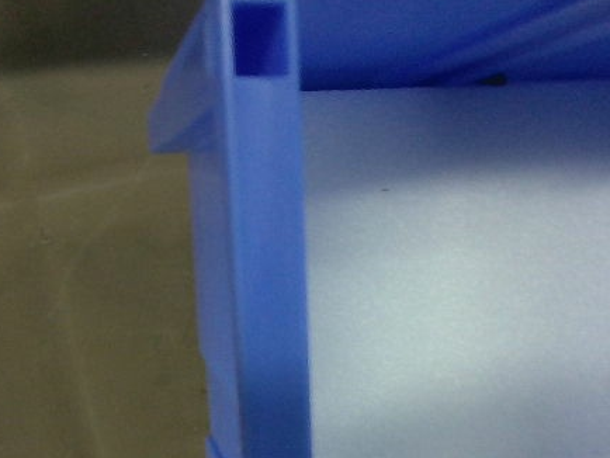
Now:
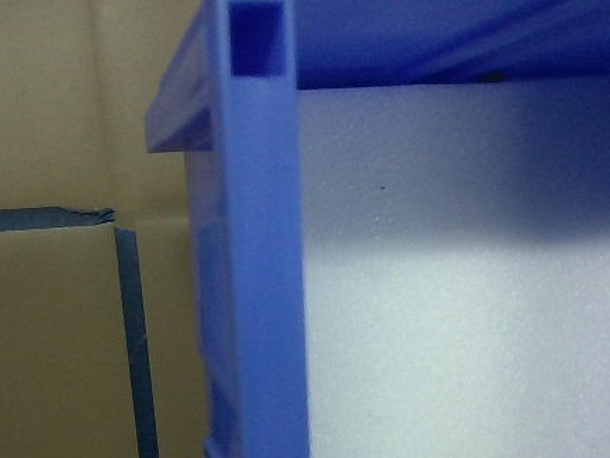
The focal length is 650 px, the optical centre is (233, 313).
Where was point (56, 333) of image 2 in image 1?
out of view
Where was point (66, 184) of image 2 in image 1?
out of view
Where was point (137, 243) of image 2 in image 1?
out of view
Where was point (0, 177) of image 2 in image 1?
out of view
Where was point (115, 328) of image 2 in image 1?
out of view
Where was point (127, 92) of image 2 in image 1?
out of view
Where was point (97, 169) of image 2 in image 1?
out of view
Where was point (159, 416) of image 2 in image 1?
out of view
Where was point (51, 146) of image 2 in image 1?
out of view
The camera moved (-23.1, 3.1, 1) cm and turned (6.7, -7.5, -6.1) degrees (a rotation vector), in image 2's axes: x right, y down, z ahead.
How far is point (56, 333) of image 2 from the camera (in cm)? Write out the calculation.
In image 1: out of view, so can't triangulate
Depth by eye ≈ 31.6 cm
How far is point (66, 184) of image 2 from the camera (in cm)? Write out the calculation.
In image 1: out of view, so can't triangulate
Depth by eye ≈ 30.4 cm
